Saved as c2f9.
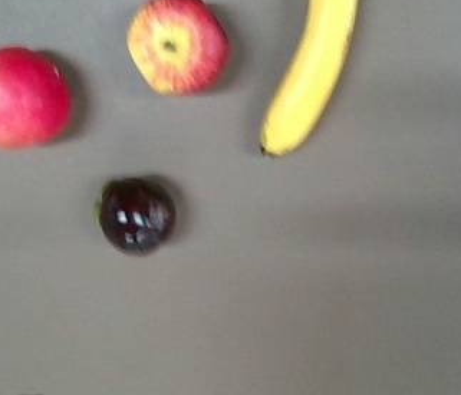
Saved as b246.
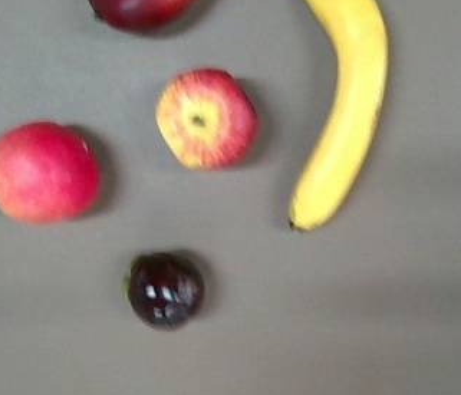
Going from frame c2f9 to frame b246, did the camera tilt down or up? Up.
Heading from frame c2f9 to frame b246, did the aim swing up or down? Up.
